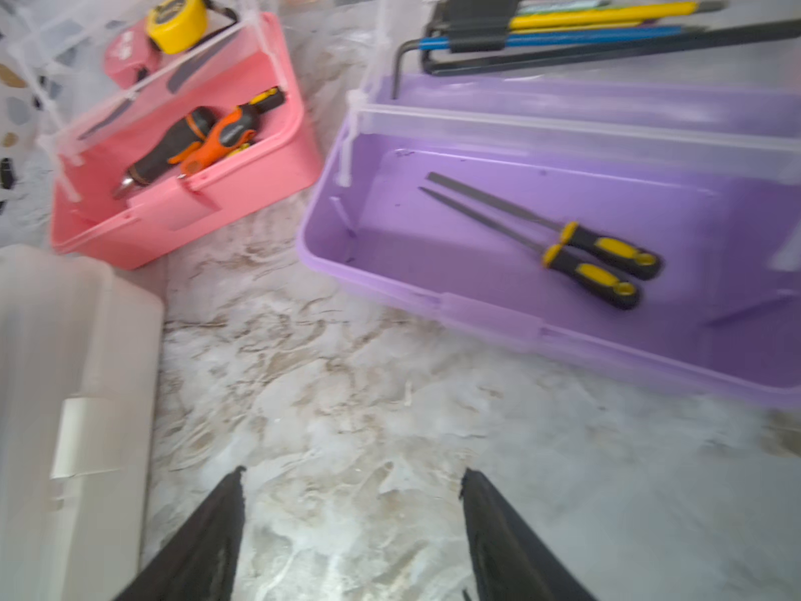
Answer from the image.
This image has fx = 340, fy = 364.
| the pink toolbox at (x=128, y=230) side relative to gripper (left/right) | left |
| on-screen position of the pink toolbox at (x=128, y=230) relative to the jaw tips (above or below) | above |
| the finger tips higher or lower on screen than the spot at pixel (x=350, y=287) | lower |
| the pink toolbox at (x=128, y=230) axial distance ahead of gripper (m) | 0.24 |
